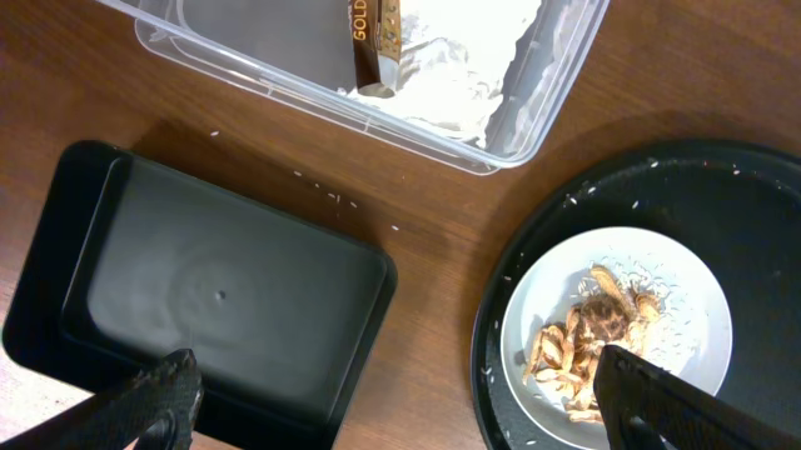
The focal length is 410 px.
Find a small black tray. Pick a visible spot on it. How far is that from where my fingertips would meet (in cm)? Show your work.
Where the fingertips would meet: at (397, 369), depth ~ 9.5 cm
Small black tray: at (170, 268), depth ~ 34.8 cm
Forward = object depth - fingertip depth = 34.8 - 9.5 = 25.3 cm
Right of the fingertips ~ -19.8 cm
Down from the fingertips ~ 0.3 cm
Distance = sqrt(forward**2 + right**2 + down**2) = sqrt(25.3**2 + (-19.8)**2 + 0.3**2) = 32.1 cm
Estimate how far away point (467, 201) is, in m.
0.346
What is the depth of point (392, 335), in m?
0.352
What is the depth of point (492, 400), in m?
0.349
